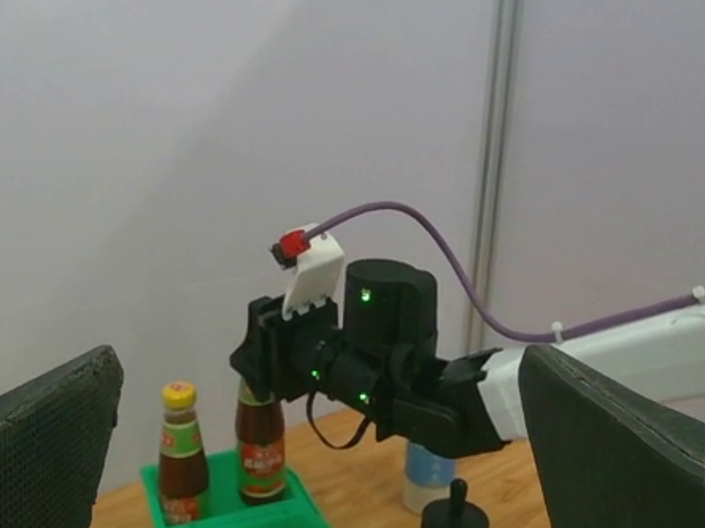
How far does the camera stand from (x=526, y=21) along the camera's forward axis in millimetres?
1003

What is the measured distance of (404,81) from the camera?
3.094 feet

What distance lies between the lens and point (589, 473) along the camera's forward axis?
115mm

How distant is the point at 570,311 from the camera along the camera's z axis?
3.358 ft

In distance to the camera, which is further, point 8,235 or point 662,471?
point 8,235

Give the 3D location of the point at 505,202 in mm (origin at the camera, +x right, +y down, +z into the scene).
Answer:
(238, -97, 1081)

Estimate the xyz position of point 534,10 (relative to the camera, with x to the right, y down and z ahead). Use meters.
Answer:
(0.259, -0.364, 0.988)

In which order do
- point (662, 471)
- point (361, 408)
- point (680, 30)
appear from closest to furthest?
point (662, 471) < point (361, 408) < point (680, 30)

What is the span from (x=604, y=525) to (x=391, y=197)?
881 mm

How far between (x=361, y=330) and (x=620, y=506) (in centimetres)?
42.6

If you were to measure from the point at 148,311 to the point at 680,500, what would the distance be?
749mm

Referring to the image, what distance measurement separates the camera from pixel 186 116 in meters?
0.76

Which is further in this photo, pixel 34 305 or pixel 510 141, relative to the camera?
pixel 510 141

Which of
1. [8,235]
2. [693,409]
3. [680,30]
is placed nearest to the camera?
[8,235]

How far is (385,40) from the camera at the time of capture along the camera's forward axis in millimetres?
904

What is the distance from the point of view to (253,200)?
0.84m

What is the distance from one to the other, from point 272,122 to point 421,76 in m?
0.25

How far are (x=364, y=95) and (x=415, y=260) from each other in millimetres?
268

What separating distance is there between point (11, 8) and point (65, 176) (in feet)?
0.54

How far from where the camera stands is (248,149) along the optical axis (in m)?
0.81

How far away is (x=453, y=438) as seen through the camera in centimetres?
49.6

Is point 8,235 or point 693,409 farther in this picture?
point 693,409

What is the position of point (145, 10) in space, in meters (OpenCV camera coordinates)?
(-0.214, -0.262, 0.696)
